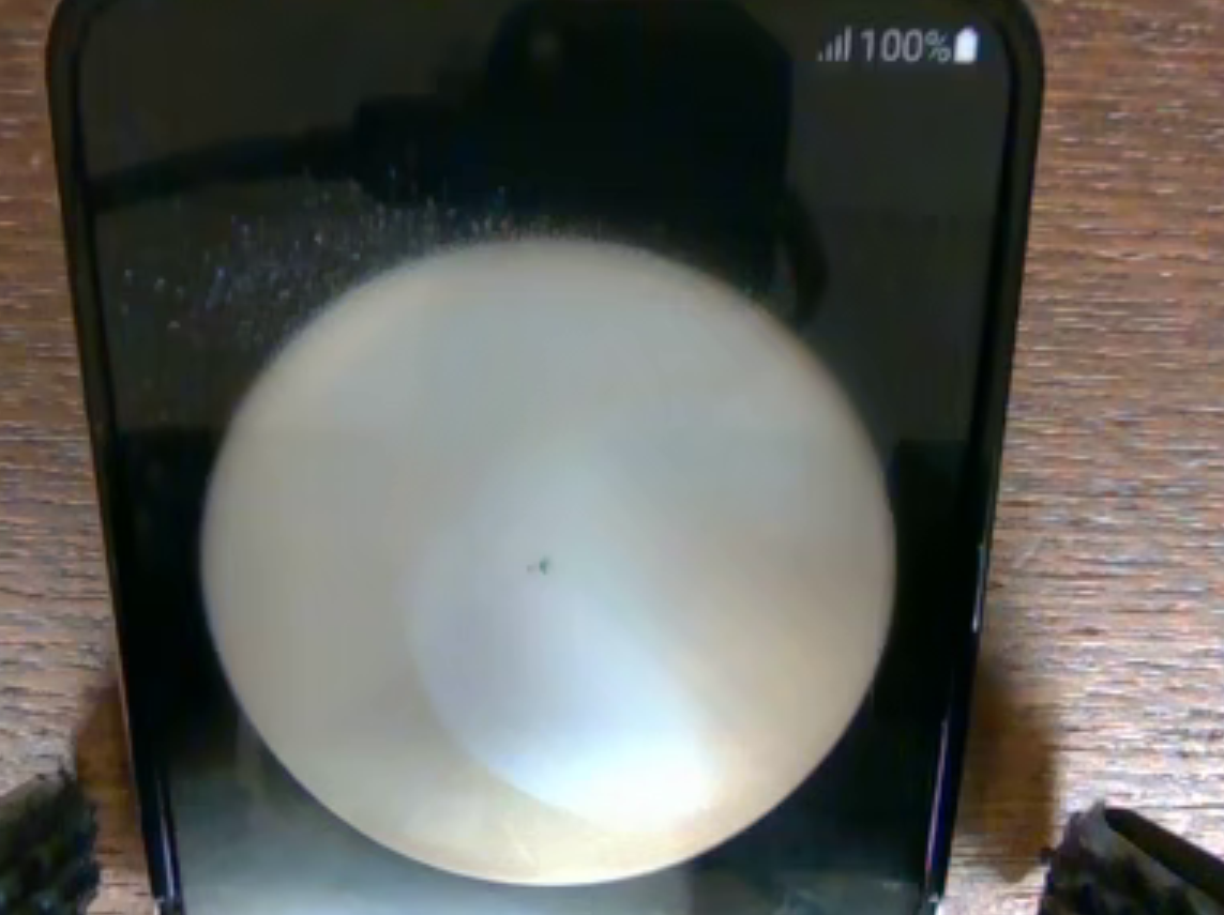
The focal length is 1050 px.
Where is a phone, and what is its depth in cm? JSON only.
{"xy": [345, 110], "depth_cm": 7.5}
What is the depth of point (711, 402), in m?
0.080
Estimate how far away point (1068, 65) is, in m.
0.082
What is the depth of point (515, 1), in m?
0.074
